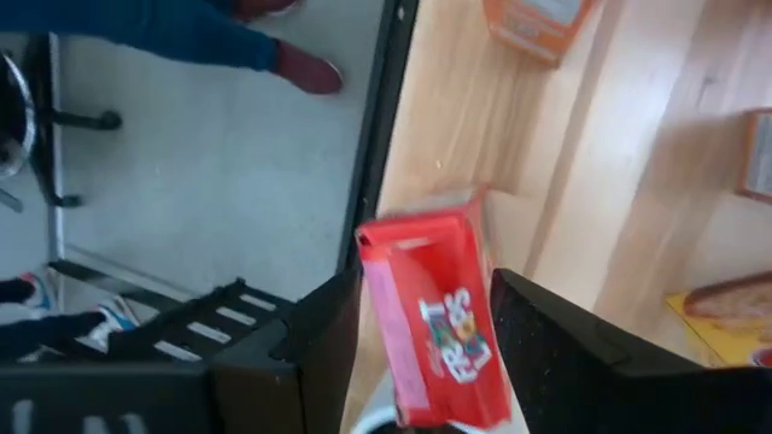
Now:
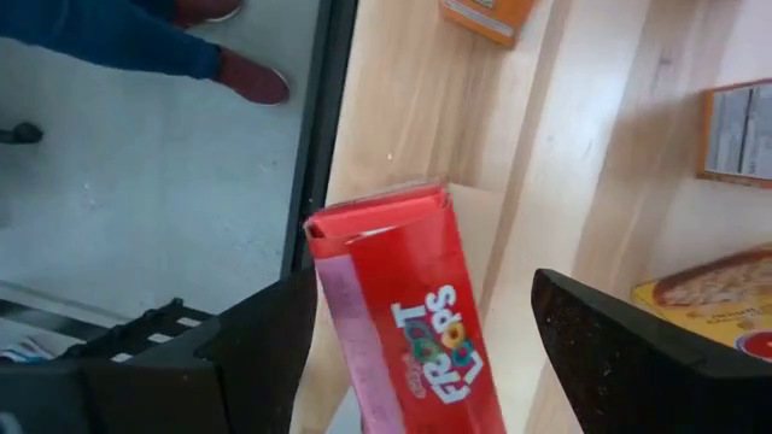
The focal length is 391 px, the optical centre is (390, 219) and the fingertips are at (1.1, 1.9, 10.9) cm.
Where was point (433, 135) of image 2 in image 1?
[479, 146]
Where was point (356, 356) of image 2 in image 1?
[391, 340]
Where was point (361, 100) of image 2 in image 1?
[414, 112]
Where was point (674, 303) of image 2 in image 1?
[704, 314]
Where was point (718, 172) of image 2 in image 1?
[757, 191]
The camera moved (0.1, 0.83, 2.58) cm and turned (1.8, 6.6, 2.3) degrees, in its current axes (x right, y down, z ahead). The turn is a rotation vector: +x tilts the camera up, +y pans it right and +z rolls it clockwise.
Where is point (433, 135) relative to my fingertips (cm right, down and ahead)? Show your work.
In image 1: (479, 146)
Lens distortion: small
With the camera's turn undone = (479, 146) rotated by (-1.8, -6.6, -2.3) degrees = (430, 157)
Disparity in y = 157 - 135 = 22 px
Pixels from centre = 157 - 219 = -62 px
Depth = (focal length × move down - pixels from centre × move ahead) / disparity = (391 × 0.83 - (-62) × 2.58) / 22 = (324.53 - (-159.96)) / 22 = 484.49 / 22 = 22.0 cm
Right of the camera = (x - centre x) × depth / focal length = (433 - 390) × 22.0 / 391 = 2.4 cm
Down from the camera = (y - centre y) × depth / focal length = (135 - 219) × 22.0 / 391 = -4.7 cm
Offset = (right, down, depth) - fingertips = (2.4, -4.7, 22.0) - (1.1, 1.9, 10.9) = (1.3, -6.6, 11.1) cm
Between the fingers? no
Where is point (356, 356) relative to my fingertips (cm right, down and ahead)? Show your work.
In image 1: (391, 340)
Lens distortion: too large to triangulate
Depth by eye ≈ 9.2 cm
Right of the camera = (x - centre x) × depth / focal length = (356 - 390) × 9.2 / 391 = -0.8 cm
Down from the camera = (y - centre y) × depth / focal length = (356 - 219) × 9.2 / 391 = 3.2 cm
Offset = (right, down, depth) - fingertips = (-0.8, 3.2, 9.2) - (1.1, 1.9, 10.9) = (-1.9, 1.3, -1.7) cm
Between the fingers? yes
